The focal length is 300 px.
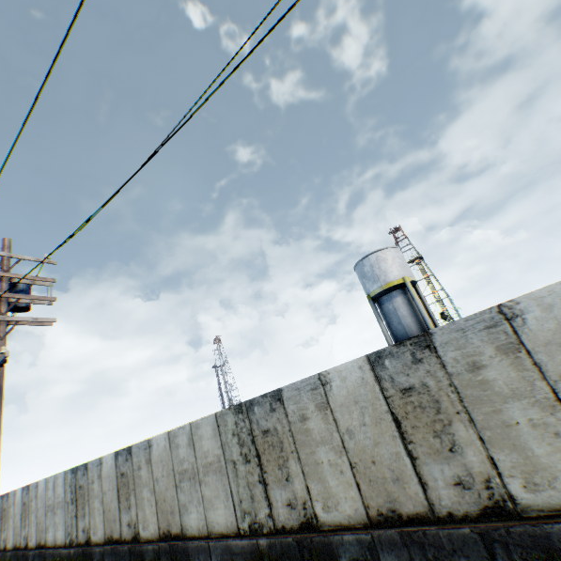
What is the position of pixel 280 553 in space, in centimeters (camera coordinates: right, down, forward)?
(0, 613, 667)

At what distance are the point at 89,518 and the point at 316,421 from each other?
38.8 feet

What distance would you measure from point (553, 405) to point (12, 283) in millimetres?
12521

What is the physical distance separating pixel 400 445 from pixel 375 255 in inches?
803

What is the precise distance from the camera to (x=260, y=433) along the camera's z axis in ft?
24.7

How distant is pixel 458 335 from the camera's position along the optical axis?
535cm

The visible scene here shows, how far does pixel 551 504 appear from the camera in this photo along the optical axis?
4.34 metres

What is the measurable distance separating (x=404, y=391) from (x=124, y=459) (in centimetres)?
1074

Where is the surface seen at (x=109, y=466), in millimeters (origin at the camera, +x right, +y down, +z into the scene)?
(-6691, 7310, 11549)

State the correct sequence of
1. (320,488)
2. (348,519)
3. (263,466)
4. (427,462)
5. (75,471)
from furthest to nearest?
(75,471), (263,466), (320,488), (348,519), (427,462)

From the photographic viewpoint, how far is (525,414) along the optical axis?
465 cm

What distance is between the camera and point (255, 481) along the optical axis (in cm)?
741

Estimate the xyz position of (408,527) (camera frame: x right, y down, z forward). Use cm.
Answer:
(226, 439, 532)

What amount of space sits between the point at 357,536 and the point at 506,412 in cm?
367

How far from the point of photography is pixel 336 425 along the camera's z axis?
6.39m

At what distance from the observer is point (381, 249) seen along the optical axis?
24556mm

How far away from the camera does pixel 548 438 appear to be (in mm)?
4467

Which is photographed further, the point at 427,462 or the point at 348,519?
the point at 348,519

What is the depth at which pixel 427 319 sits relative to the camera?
868 inches

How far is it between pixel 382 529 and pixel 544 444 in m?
3.15

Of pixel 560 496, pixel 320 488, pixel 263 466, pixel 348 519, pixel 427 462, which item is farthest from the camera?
pixel 263 466

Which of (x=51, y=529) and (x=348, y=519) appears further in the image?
(x=51, y=529)

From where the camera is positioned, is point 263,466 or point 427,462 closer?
point 427,462
